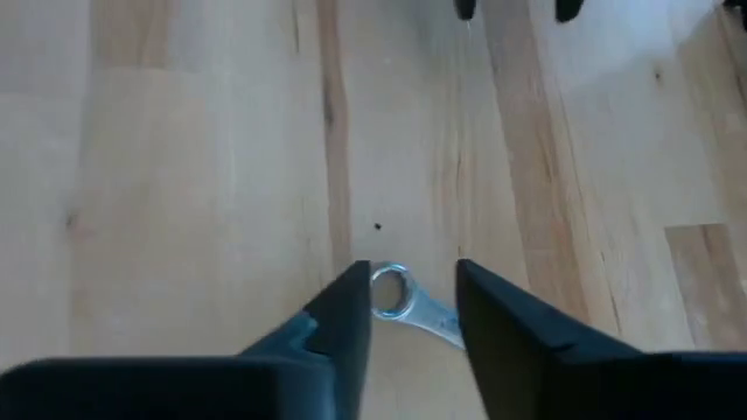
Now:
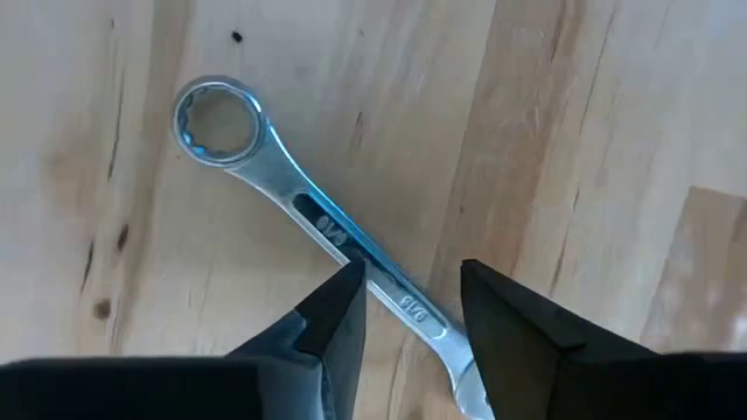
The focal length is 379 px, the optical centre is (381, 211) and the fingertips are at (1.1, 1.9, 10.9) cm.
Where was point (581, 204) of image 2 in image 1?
[608, 262]
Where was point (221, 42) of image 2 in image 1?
[369, 231]
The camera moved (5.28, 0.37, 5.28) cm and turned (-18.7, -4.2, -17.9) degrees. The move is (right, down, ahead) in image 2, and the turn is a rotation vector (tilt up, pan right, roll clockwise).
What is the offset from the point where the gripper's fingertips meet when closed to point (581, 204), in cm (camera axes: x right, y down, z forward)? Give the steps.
Match in image 1: (608, 262)
Lens distortion: small
With the camera's turn undone = (608, 262) rotated by (18.7, 4.2, 17.9) degrees = (633, 213)
Disparity in x = 633 − 581 = 52 px
Pixels from centre = 633 − 381 = 252 px
Depth = (focal length × move right − pixels from centre × move ahead) / disparity = (379 × 5.28 − 252 × 5.28) / 52 = (2001.12 − 1330.56) / 52 = 670.56 / 52 = 12.9 cm
Right of the camera = (x − centre x) × depth / focal length = (581 − 381) × 12.9 / 379 = 6.8 cm
Down from the camera = (y − centre y) × depth / focal length = (204 − 211) × 12.9 / 379 = -0.2 cm
Offset = (right, down, depth) − fingertips = (6.8, -0.2, 12.9) − (1.1, 1.9, 10.9) = (5.7, -2.1, 2.0) cm
Between the fingers? no
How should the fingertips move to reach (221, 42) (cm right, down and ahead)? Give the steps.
Match in image 1: (369, 231)
Lens distortion: small
With the camera's turn undone = (369, 231) rotated by (18.7, 4.2, 17.9) degrees = (411, 106)
Disparity in x = 411 − 221 = 190 px
Pixels from centre = 411 − 381 = 30 px
Depth = (focal length × move right − pixels from centre × move ahead) / disparity = (379 × 5.28 − 30 × 5.28) / 190 = (2001.12 − 158.4) / 190 = 1842.72 / 190 = 9.7 cm
Right of the camera = (x − centre x) × depth / focal length = (221 − 381) × 9.7 / 379 = -4.1 cm
Down from the camera = (y − centre y) × depth / focal length = (42 − 211) × 9.7 / 379 = -4.3 cm
Offset = (right, down, depth) − fingertips = (-4.1, -4.3, 9.7) − (1.1, 1.9, 10.9) = (-5.2, -6.2, -1.2) cm
Between the fingers? no
